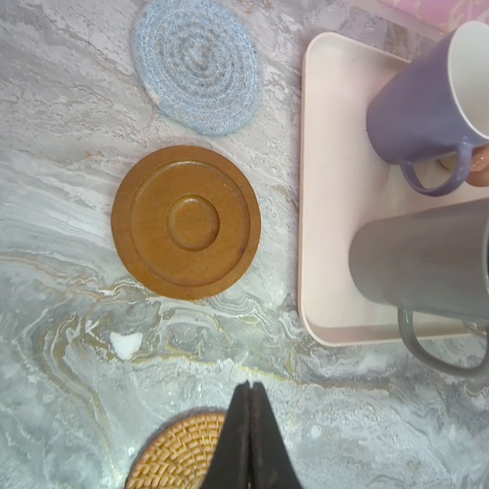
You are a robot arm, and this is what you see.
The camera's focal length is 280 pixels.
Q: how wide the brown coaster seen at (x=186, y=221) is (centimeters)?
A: 10.8 cm
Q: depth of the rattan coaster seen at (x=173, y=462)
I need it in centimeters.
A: 19.6 cm
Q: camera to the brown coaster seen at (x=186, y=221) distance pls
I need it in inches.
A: 8.2 in
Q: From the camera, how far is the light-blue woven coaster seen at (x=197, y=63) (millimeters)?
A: 219 mm
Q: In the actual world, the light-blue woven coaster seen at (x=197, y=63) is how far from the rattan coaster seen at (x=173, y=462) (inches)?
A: 11.1 in
